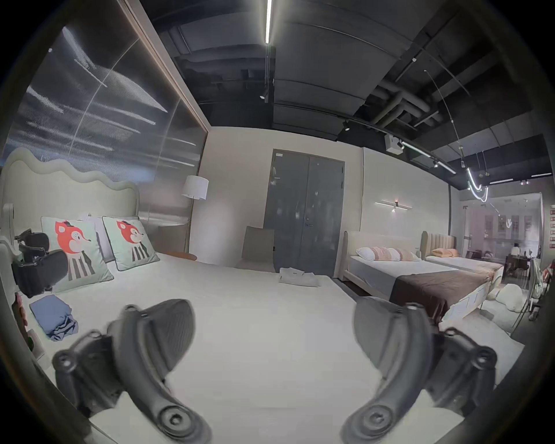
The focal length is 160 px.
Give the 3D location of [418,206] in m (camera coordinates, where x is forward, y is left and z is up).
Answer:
(3.105, -3.517, 0.417)

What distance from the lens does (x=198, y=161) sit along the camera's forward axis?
2.78 meters

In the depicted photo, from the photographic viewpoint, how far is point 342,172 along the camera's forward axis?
3038 mm

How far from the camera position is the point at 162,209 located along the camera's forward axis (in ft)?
6.25

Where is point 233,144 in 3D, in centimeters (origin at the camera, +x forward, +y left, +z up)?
(289.0, 84.9, 151.2)

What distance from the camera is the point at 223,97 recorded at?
2.88 metres

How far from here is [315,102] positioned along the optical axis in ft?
6.60

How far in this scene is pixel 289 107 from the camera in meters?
2.23

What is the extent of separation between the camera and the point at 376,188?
3.05 meters

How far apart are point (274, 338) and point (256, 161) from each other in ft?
9.55

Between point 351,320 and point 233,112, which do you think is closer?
point 351,320

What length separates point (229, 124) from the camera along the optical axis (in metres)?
2.89

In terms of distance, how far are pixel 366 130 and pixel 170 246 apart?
4.61m

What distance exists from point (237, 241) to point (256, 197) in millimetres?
854

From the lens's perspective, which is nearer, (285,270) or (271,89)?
(285,270)

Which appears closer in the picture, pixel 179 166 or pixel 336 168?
pixel 179 166

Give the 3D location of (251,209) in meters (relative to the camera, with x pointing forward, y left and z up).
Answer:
(2.897, 0.471, 0.241)

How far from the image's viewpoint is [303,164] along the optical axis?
2.98 m

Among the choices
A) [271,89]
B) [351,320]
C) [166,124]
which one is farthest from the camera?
[271,89]

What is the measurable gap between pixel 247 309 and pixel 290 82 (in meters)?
2.49

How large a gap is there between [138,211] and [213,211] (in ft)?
4.83

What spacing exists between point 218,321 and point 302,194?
2691mm

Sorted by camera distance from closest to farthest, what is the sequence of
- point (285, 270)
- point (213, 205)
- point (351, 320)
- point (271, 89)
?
point (351, 320), point (285, 270), point (271, 89), point (213, 205)
